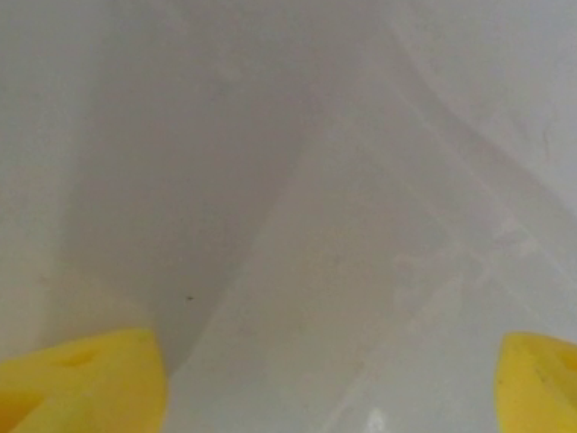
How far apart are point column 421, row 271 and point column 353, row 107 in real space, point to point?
approx. 1.3 in
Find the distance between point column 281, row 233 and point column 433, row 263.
approx. 1.2 in
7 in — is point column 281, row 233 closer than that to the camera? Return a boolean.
true
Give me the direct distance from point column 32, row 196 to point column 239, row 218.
approx. 1.2 in
